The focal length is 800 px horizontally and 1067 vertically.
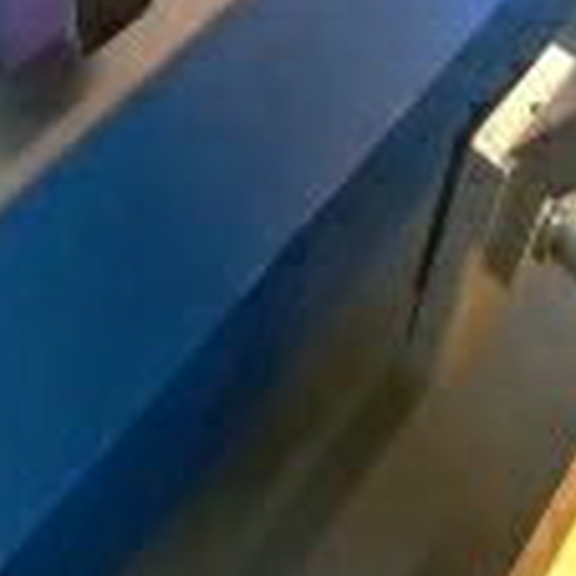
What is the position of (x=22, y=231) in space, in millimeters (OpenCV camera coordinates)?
(-43, -7, 125)

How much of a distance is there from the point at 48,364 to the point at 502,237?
69 millimetres

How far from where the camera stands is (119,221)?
0.420 feet

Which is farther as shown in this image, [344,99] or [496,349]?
[496,349]

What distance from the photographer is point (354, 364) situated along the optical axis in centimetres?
16.5

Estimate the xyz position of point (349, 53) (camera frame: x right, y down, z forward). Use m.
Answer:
(0.011, -0.033, 0.151)

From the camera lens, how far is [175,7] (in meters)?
0.21

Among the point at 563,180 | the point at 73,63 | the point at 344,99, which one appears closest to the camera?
the point at 563,180

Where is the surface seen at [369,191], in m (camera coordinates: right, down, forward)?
(0.015, -0.013, 0.151)

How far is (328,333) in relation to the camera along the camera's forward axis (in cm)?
16.8

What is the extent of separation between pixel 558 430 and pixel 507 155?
64 mm

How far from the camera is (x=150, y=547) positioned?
143mm

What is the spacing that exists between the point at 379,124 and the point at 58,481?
2.87 inches

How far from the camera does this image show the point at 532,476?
15.9cm

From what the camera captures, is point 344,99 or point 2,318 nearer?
point 2,318

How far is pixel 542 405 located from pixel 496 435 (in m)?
0.01

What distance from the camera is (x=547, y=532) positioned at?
0.14m

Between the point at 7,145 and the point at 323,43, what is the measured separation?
7.8 cm

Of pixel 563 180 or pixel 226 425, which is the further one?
pixel 226 425

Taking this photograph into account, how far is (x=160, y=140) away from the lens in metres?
0.14

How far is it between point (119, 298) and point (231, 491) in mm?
42

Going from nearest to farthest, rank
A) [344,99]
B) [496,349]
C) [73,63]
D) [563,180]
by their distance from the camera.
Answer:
[563,180] → [344,99] → [496,349] → [73,63]

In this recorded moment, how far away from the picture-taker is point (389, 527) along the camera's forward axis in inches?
5.91
